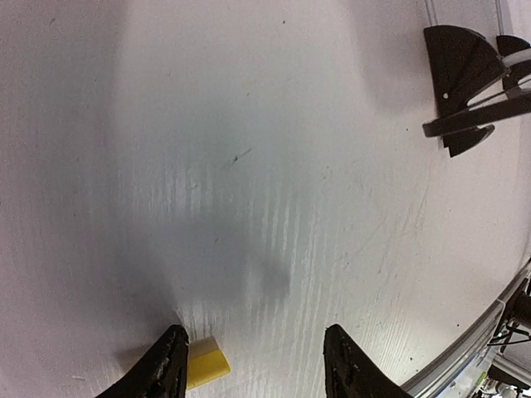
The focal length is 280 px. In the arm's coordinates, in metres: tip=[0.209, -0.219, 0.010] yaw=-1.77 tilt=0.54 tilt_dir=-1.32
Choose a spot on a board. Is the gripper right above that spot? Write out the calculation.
Board: pixel (365, 174)
Going straight down, the gripper lands at: (241, 315)
Gap right in the image ≈ 0.060 m
Gap up in the image ≈ 0.053 m
Image right, in the arm's axes = (cos(yaw), sin(yaw)) = (cos(-1.77), sin(-1.77)) = (-0.198, -0.980)
Image up, in the arm's axes = (-sin(yaw), cos(yaw)) = (0.980, -0.198)
Move = gap right × image right + gap up × image up = 0.060 × (-0.198, -0.980) + 0.053 × (0.980, -0.198) = (0.040, -0.069) m
Target = tip + move = (0.209, -0.219) + (0.040, -0.069) = (0.249, -0.288) m
Length of the move = √(0.040² + (-0.069)²) = 0.080 m
Lined up (within 0.02 m)? 0.080 ≥ 0.02, so no
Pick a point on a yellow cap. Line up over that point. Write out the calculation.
Yellow cap: pixel (205, 365)
Going straight down, the gripper lands at: (241, 315)
Gap right in the image ≈ -0.019 m
Gap up in the image ≈ -0.017 m
Image right, in the arm's axes = (cos(yaw), sin(yaw)) = (cos(-1.77), sin(-1.77)) = (-0.198, -0.980)
Image up, in the arm's axes = (-sin(yaw), cos(yaw)) = (0.980, -0.198)
Move = gap right × image right + gap up × image up = -0.019 × (-0.198, -0.980) + (-0.017) × (0.980, -0.198) = (-0.013, 0.022) m
Target = tip + move = (0.209, -0.219) + (-0.013, 0.022) = (0.196, -0.197) m
Length of the move = √((-0.013)² + 0.022²) = 0.026 m
Lined up to begin with (within 0.02 m)? 0.026 ≥ 0.02, so no
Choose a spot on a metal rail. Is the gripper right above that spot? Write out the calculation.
Metal rail: pixel (469, 352)
Going straight down, the gripper lands at: (241, 315)
Gap right in the image ≈ 0.345 m
Gap up in the image ≈ -0.225 m
Image right, in the arm's axes = (cos(yaw), sin(yaw)) = (cos(-1.77), sin(-1.77)) = (-0.198, -0.980)
Image up, in the arm's axes = (-sin(yaw), cos(yaw)) = (0.980, -0.198)
Move = gap right × image right + gap up × image up = 0.345 × (-0.198, -0.980) + (-0.225) × (0.980, -0.198) = (-0.289, -0.294) m
Target = tip + move = (0.209, -0.219) + (-0.289, -0.294) = (-0.080, -0.513) m
Length of the move = √((-0.289)² + (-0.294)²) = 0.412 m
Lined up (within 0.02 m)? 0.412 ≥ 0.02, so no
